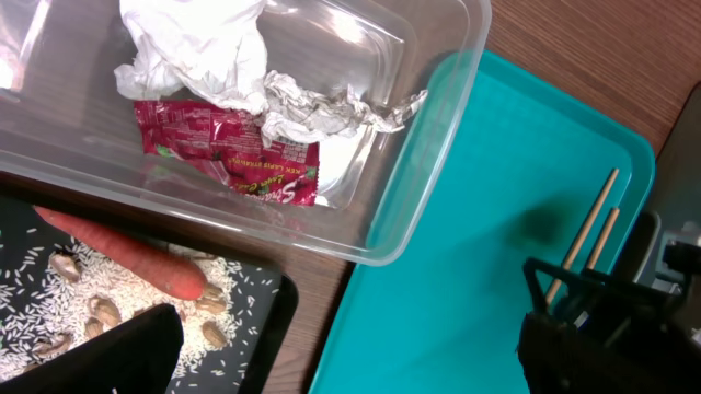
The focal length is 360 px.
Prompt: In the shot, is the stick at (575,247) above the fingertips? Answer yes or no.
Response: Yes.

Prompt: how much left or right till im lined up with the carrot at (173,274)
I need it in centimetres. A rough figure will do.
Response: Left by 13 centimeters.

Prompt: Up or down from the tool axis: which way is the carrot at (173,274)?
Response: Down.

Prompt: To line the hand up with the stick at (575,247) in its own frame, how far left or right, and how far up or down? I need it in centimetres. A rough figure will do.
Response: Right by 25 centimeters, down by 16 centimeters.

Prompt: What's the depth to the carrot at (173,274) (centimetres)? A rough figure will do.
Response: 27 centimeters.

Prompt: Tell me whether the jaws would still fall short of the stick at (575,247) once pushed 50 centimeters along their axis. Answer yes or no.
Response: No.

